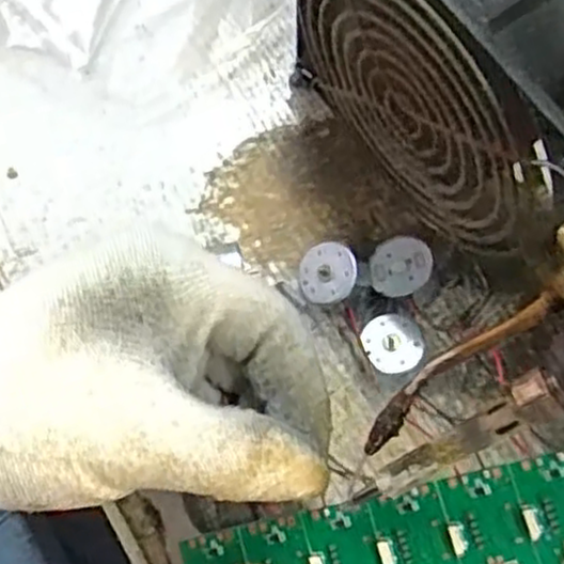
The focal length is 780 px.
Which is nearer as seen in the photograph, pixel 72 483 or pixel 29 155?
pixel 72 483

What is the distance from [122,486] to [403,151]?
14.5 cm

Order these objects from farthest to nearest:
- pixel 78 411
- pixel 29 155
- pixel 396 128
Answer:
1. pixel 29 155
2. pixel 396 128
3. pixel 78 411

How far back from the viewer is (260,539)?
0.230 meters

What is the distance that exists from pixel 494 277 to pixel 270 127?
10.7 centimetres

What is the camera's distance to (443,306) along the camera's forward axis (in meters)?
0.302

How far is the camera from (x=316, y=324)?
0.989ft

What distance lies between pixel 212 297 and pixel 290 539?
7.3 cm

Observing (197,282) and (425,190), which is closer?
(197,282)

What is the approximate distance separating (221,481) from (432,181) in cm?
12.7

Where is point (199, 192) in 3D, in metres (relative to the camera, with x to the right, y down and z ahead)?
(-0.033, -0.036, 0.312)

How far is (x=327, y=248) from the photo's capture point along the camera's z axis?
29.0 centimetres

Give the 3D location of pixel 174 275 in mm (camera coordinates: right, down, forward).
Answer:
(-30, -2, 218)

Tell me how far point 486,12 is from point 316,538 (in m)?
0.149

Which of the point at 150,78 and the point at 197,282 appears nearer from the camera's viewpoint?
the point at 197,282

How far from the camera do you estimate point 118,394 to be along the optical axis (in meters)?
0.204

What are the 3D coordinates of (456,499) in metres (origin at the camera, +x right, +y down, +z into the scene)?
(0.047, 0.059, 0.215)

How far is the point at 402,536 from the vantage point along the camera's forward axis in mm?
219

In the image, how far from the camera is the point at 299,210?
1.017ft

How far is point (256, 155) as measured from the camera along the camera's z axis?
314 mm

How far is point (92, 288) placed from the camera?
211 mm

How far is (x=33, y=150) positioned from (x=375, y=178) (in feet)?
0.452

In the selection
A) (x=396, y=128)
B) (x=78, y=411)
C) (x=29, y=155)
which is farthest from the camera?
(x=29, y=155)
